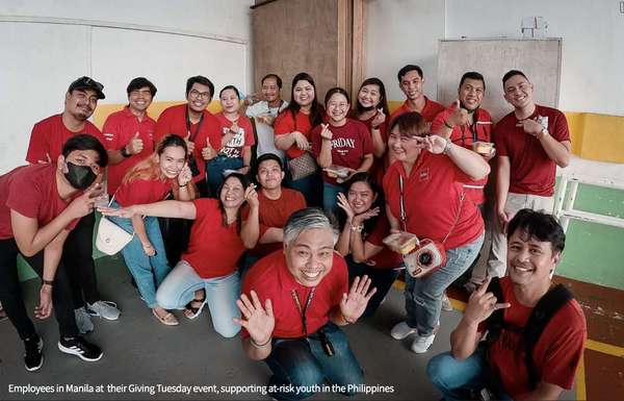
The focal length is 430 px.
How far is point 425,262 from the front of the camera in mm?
2402

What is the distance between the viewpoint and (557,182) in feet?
11.8

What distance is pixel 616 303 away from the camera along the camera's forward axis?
3398 millimetres

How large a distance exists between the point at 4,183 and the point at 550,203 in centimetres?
374

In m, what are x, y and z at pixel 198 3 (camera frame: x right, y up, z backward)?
(-1.22, 2.11, -4.57)

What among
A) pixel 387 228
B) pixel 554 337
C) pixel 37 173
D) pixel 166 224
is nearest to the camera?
pixel 554 337

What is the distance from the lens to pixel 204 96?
3514 mm

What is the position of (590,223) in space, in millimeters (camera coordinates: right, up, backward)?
(2318, -191, -3545)

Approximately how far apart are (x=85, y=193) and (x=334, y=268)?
1.47 meters

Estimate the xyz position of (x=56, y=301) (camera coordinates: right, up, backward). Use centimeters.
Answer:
(-158, -62, -262)

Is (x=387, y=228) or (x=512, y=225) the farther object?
(x=387, y=228)

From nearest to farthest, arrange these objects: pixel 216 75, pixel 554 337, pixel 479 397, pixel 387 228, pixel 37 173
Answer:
pixel 554 337 < pixel 479 397 < pixel 37 173 < pixel 387 228 < pixel 216 75

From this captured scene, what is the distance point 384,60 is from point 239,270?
2664 mm

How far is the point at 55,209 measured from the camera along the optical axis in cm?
245

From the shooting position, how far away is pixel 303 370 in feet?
7.15

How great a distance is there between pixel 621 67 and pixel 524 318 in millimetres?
2473

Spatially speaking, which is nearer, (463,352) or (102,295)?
(463,352)

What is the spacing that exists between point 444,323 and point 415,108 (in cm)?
177

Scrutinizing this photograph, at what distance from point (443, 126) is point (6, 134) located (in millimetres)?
3345

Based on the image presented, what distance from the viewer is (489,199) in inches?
144

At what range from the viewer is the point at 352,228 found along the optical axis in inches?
111

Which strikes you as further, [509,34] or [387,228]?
[509,34]

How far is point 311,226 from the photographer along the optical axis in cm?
202
